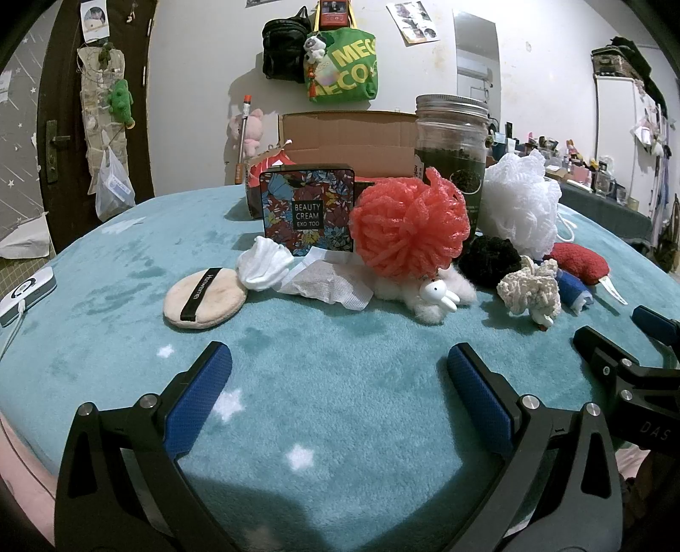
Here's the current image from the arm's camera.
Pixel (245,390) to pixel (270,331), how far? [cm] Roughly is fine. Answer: Roughly 4 cm.
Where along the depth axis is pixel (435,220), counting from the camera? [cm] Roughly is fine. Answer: Depth: 11 cm.
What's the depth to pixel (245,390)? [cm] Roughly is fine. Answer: 9 cm or so.
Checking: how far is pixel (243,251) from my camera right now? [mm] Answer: 205 mm, roughly.
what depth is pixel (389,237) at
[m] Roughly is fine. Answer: That's 0.12 m.
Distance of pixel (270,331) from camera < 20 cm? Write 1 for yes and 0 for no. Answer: 1
